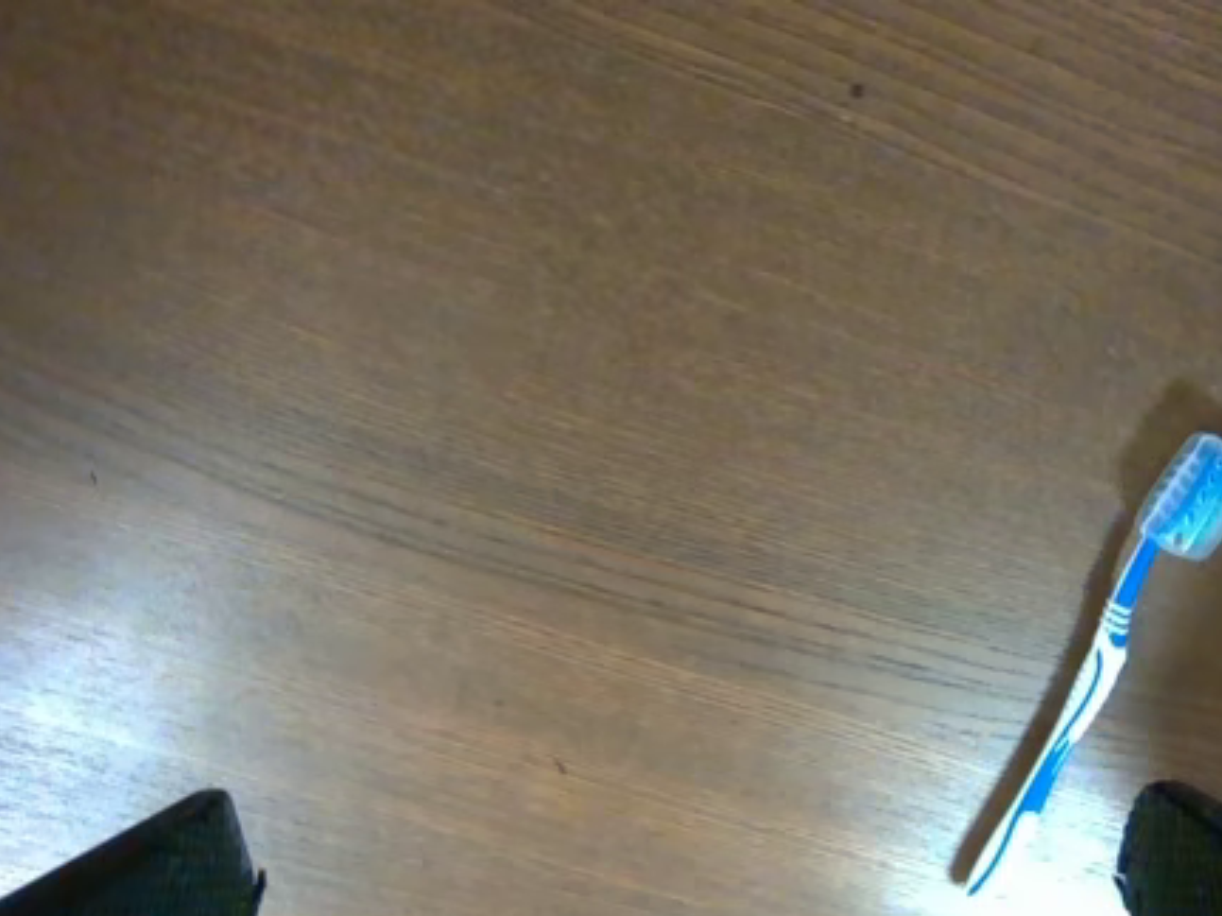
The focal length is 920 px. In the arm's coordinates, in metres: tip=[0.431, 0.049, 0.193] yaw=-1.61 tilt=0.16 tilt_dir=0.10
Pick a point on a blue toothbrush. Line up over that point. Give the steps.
Blue toothbrush: pixel (1200, 492)
Going straight down, the gripper lands at: (709, 429)
Error right in the picture ≈ 0.150 m
Error up in the picture ≈ -0.014 m
Picture right, in the arm's axes = (cos(yaw), sin(yaw)) = (cos(-1.61), sin(-1.61)) = (-0.039, -0.999)
Picture up, in the arm's axes = (-sin(yaw), cos(yaw)) = (0.999, -0.039)
Move = error right · picture right + error up · picture up = 0.150 · (-0.039, -0.999) + (-0.014) · (0.999, -0.039) = (-0.020, -0.149) m
Target = tip + move = (0.431, 0.049) + (-0.020, -0.149) = (0.411, -0.100) m
Distance to move = √((-0.020)² + (-0.149)²) = 0.150 m
Lined up already (within 0.02 m)? 0.150 ≥ 0.02, so no
